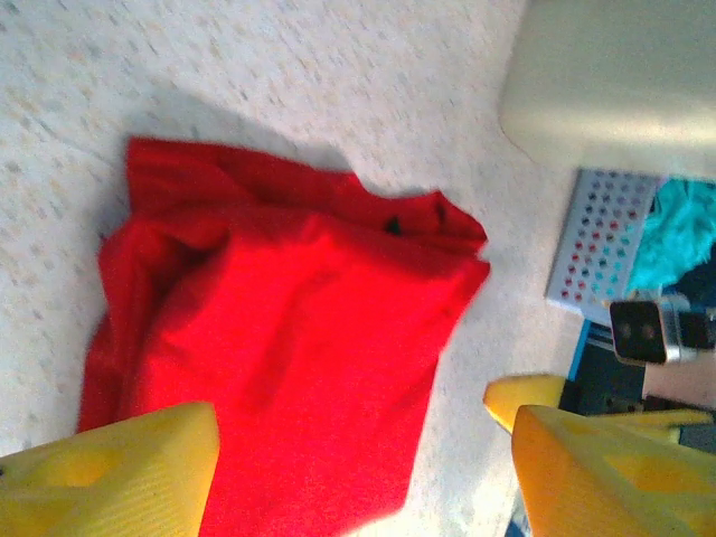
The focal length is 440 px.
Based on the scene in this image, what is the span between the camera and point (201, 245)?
0.506 ft

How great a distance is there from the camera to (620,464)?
0.227 feet

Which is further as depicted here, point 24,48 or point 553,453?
point 24,48

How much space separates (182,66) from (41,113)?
55mm

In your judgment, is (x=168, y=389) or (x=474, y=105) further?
(x=474, y=105)

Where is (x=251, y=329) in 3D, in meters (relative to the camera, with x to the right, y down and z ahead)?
(-0.043, 0.025, 0.177)

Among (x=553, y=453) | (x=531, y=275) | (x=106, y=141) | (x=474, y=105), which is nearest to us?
(x=553, y=453)

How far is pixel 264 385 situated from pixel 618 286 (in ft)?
1.408

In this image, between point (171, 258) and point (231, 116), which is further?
point (231, 116)

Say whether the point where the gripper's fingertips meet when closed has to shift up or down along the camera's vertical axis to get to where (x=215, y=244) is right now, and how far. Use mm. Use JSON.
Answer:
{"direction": "up", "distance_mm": 43}

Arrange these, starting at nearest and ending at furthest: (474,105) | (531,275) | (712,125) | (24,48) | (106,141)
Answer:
(24,48) < (106,141) < (712,125) < (474,105) < (531,275)

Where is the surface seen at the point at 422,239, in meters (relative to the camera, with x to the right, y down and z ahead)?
(0.042, -0.018, 0.286)

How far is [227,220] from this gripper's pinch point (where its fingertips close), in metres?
0.094

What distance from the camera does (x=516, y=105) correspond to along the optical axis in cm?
34.8

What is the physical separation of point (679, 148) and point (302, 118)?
0.838 feet

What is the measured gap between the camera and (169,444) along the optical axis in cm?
7.3

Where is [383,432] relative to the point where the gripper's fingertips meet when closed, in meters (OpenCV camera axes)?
(0.015, 0.074, 0.192)

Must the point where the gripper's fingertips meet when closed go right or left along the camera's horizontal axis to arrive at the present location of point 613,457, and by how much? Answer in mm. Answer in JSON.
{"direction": "right", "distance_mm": 40}

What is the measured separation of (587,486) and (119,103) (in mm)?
185

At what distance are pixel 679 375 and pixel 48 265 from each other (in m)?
0.328

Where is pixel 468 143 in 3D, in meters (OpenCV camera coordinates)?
(0.085, -0.096, 0.337)

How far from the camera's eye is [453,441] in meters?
0.440

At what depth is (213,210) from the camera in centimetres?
15.6

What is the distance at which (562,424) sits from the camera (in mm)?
78

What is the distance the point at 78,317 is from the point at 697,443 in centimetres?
26.3

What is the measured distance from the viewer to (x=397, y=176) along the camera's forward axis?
0.286 m

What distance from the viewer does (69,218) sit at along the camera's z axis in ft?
0.525
